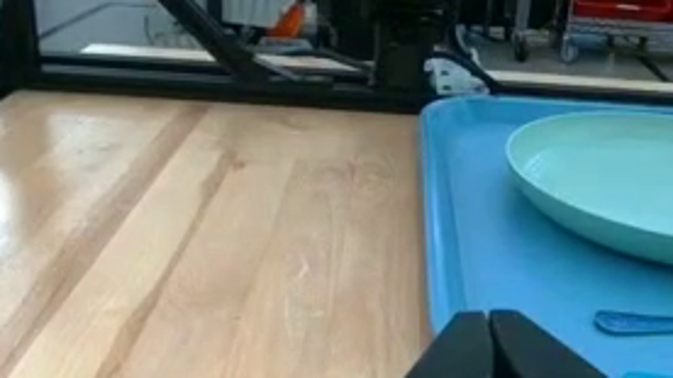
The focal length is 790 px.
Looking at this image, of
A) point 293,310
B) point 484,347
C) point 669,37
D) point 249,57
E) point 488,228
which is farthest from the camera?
point 669,37

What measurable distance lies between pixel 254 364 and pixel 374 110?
387 millimetres

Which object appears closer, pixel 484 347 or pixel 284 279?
pixel 484 347

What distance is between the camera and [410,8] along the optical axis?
702 millimetres

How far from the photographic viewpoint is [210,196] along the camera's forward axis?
0.54m

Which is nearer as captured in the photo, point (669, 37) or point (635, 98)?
point (635, 98)

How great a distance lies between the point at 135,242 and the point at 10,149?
188mm

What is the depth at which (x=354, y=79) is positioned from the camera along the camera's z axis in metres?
0.76

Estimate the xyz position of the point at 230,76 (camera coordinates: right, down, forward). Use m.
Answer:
(-0.096, -0.103, 0.741)

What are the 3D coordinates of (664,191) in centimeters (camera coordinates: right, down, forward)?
(24.5, 0.2, 56.9)

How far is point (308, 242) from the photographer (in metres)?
0.49

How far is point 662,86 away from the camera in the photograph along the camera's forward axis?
81.3 centimetres

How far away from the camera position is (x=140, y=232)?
49.3cm

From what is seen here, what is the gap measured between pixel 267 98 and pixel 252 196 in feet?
0.67

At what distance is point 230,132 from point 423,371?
0.58 meters

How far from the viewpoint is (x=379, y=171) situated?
1.957ft

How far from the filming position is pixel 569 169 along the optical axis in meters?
0.59

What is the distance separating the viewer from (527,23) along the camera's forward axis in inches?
156.71

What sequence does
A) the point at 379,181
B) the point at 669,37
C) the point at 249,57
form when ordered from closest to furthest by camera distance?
the point at 379,181 < the point at 249,57 < the point at 669,37

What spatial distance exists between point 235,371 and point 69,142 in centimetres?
32.2

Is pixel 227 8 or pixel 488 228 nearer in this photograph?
pixel 488 228

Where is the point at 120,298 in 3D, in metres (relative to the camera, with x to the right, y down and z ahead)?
(-0.112, 0.058, 0.423)

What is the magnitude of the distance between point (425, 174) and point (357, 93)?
0.665ft
